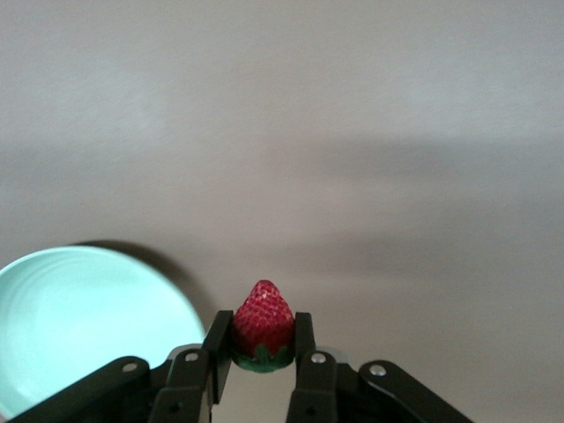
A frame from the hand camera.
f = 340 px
Actual length of the red strawberry, please. (Unit: metres) Reply in plain English.
Answer: That's around 0.039 meters.
The red strawberry: how wide, in metres? Reply in plain English.
Answer: Looks like 0.027 meters.
Please estimate how far the plate seen at (80, 327) lies from the red strawberry seen at (263, 312). (Unit: metres) Reply in plain English.
Answer: That's roughly 0.246 meters.
Estimate the camera's range to the plate. (Unit: metres) Reply in plain English.
Answer: Looks like 0.306 meters.
